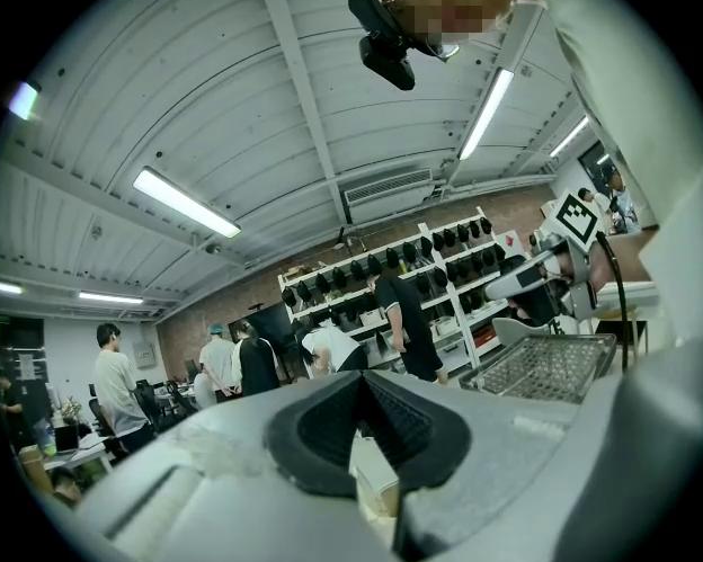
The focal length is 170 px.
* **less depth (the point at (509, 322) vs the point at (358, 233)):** The point at (509, 322).
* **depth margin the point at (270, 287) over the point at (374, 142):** 1.19m.
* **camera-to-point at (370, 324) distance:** 1.90m.
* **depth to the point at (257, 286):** 2.81m.
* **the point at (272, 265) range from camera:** 2.84m.
